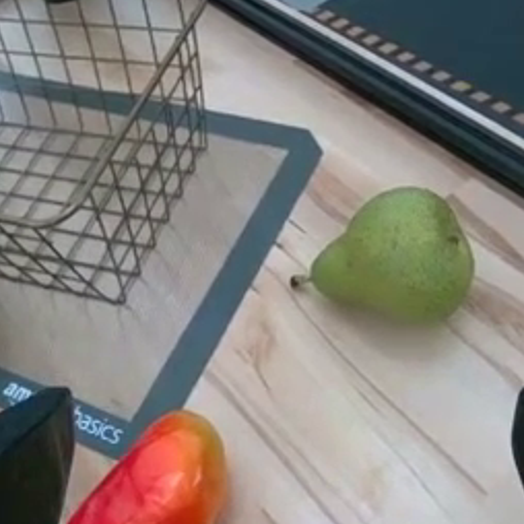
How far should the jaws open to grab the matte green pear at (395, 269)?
7.7 cm
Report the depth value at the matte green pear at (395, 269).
37.6 cm
